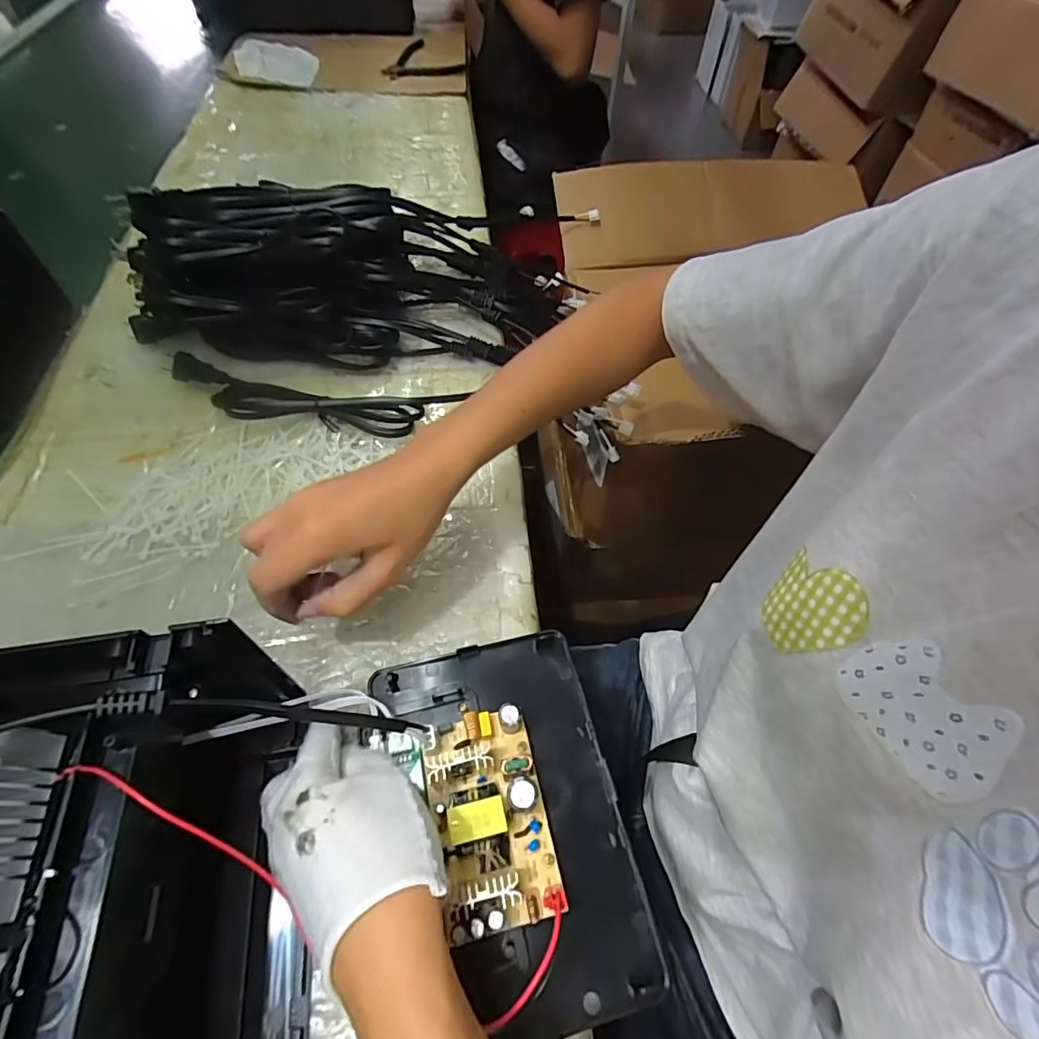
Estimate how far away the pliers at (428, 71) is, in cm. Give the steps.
Edge pixels: (381, 71), (466, 66)
Physical size parallel to the image plane ≈ 15.0 cm
Size in pixels = √((466 − 381)² + (71 − 66)²) = 85 px
Focal length ≈ 520 px
Depth = focal length × physical size / size in pixels = 520 × 15.0 / 85 = 91.8 cm
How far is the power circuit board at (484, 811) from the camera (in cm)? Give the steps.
Edge pixels: (462, 709), (514, 929)
Physical size parallel to the image plane ≈ 11.7 cm
Size in pixels = √((514 − 462)² + (929 − 709)²) = 226 px
Depth = focal length × physical size / size in pixels = 520 × 11.7 / 226 = 26.9 cm
